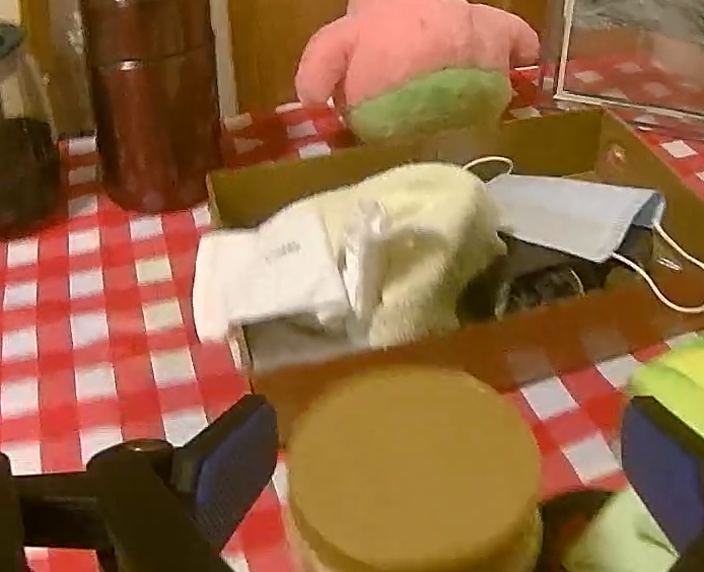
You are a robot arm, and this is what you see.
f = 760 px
The camera depth at the spot at pixel (x=285, y=143) is 70.8 cm.
The nearer to the camera, of the spot at pixel (x=463, y=253) and the spot at pixel (x=424, y=477), is the spot at pixel (x=424, y=477).
The distance of the spot at pixel (x=690, y=357) from the spot at pixel (x=398, y=547) is about 20.4 cm.
From the viewpoint of this photo, the spot at pixel (x=96, y=301) is 54.3 cm away.
Along the camera's viewing axis, the spot at pixel (x=690, y=357) is 35.9 cm out.
The direct distance between the spot at pixel (x=421, y=443) and the spot at pixel (x=96, y=301) works out to 34.9 cm.
The distance separating the spot at pixel (x=424, y=477) and the spot at pixel (x=463, y=253) is roughly 22.0 cm.
Measured from the camera, the spot at pixel (x=421, y=443) is 27.3 cm away.
